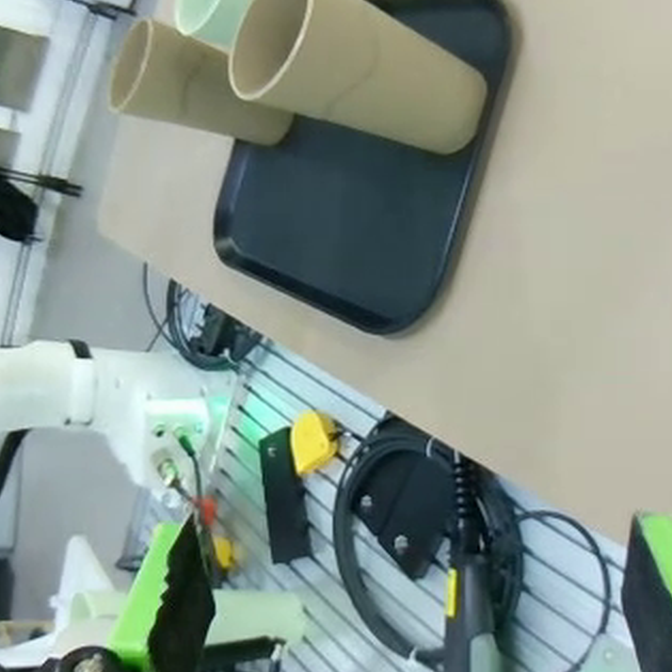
Can you estimate how wide the brown cup located at (318,52) actually is?
A. 27 cm B. 14 cm C. 7 cm
-> C
depth of the brown cup located at (318,52)
A. 387 cm B. 40 cm C. 182 cm D. 86 cm
-> B
distance from camera to the black tray located at (346,218)?
A. 60 cm B. 91 cm C. 208 cm D. 138 cm
-> A
